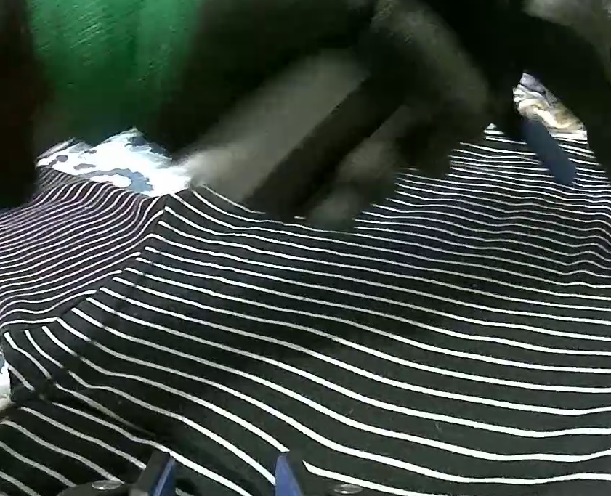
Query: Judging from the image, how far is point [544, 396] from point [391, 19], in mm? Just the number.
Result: 121
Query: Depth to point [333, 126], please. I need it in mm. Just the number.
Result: 149
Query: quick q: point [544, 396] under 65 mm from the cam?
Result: no
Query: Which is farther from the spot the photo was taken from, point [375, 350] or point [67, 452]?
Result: point [375, 350]
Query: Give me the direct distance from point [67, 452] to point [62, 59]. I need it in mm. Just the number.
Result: 125
